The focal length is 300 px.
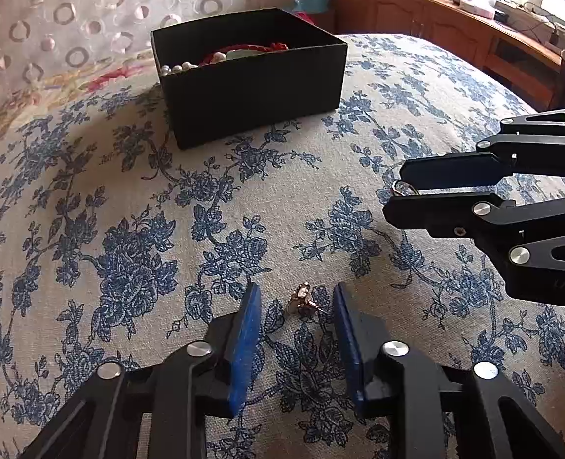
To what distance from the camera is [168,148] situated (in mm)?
198

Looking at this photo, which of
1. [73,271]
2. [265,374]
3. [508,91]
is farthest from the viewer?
[508,91]

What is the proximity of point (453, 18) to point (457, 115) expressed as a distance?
4.042 ft

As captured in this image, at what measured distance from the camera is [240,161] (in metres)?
0.188

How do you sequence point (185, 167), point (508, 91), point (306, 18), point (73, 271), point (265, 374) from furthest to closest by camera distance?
1. point (306, 18)
2. point (508, 91)
3. point (185, 167)
4. point (73, 271)
5. point (265, 374)

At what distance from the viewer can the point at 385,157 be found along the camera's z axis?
19.2cm

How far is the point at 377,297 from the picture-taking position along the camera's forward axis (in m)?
0.133

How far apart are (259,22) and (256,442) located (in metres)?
0.323

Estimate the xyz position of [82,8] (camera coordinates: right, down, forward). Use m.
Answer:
(-1.245, -1.308, 1.159)

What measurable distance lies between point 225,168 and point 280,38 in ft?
0.553

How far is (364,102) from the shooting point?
0.773 feet

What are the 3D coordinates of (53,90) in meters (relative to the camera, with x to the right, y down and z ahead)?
(-0.956, -0.551, 0.884)

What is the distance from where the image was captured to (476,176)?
131 millimetres

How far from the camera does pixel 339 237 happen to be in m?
0.154

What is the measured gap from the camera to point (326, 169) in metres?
0.184

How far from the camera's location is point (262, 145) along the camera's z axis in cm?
19.8

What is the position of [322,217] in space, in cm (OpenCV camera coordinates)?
(2.1, -0.6, 16.2)

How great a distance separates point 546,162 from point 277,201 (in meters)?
0.149

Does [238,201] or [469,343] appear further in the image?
[238,201]

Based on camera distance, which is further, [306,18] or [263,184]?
[306,18]

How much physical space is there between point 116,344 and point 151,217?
0.074m

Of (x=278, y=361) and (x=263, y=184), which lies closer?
(x=278, y=361)

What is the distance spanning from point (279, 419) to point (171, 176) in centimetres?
14.9
